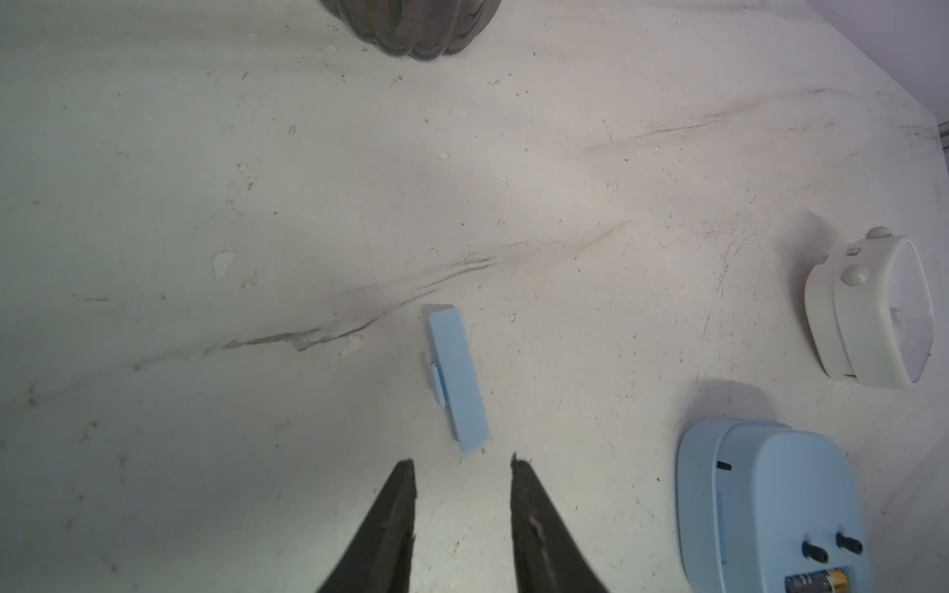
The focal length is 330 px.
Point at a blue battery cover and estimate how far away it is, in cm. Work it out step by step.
Position in the image: (457, 375)
Opposite edges: (435, 386), (475, 376)
Span in the image = √((475 − 435)² + (386 − 376)²) = 41 px
True span ≈ 1.8 cm
Depth = focal length × true span ÷ span in the image = 330 × 1.8 ÷ 41 = 14.5 cm
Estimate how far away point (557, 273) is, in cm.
18.0
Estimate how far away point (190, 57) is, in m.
0.14
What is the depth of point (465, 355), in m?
0.15
